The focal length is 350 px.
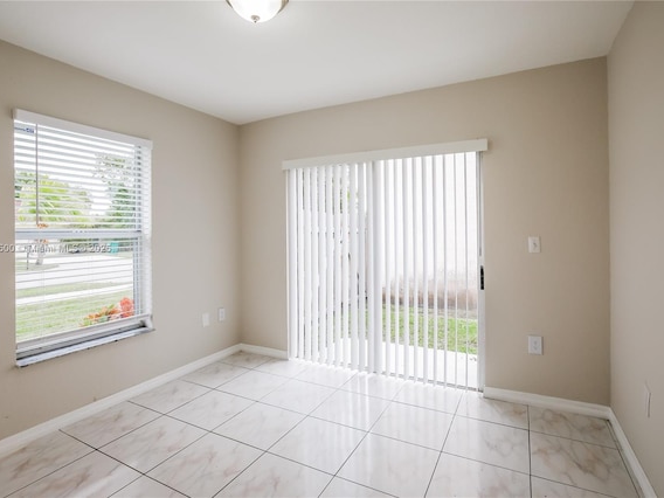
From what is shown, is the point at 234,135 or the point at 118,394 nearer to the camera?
the point at 118,394

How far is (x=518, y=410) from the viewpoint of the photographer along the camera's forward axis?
248 cm

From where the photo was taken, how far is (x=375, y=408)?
8.39 feet

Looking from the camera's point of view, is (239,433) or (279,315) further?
(279,315)

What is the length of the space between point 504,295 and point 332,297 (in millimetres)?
1458

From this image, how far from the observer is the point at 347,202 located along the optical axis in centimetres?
319

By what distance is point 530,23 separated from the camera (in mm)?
1977

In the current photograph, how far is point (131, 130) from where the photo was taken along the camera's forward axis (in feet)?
9.21

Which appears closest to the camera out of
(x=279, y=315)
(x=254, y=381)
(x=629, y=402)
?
(x=629, y=402)

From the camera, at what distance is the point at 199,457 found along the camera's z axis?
2.02 metres

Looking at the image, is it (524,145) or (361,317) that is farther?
(361,317)

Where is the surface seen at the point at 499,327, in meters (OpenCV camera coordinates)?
(1.26, 0.59, 2.65)

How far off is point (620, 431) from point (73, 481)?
10.1ft

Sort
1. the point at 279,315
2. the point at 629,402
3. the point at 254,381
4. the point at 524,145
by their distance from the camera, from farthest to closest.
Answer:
the point at 279,315 → the point at 254,381 → the point at 524,145 → the point at 629,402

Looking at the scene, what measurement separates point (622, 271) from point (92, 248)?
3.50 metres

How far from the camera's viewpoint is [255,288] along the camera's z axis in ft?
12.4

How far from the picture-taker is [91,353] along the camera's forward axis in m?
2.54

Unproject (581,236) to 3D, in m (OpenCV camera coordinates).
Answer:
(1.69, -0.08, 2.37)

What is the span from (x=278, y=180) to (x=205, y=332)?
1.67m

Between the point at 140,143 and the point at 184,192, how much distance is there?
54 centimetres

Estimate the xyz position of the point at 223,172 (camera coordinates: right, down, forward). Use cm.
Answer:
(-111, -79, 364)

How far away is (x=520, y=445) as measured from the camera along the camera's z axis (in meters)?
2.07

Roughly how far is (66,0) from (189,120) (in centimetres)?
150
